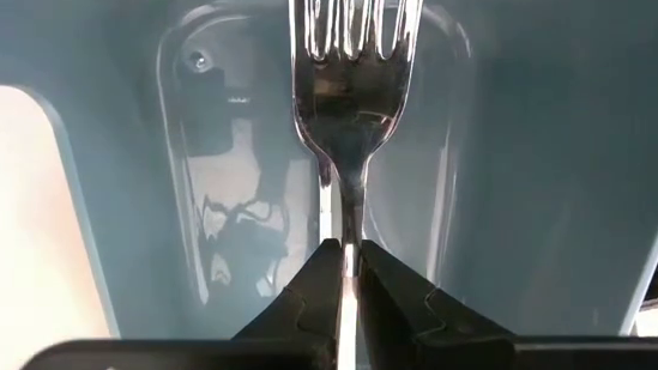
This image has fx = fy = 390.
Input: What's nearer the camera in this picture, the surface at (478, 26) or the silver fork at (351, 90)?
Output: The silver fork at (351, 90).
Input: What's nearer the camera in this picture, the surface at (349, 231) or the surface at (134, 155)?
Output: The surface at (349, 231).
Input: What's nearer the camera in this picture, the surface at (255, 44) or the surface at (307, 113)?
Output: The surface at (307, 113).
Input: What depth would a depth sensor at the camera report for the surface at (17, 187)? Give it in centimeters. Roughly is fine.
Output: 15 cm.
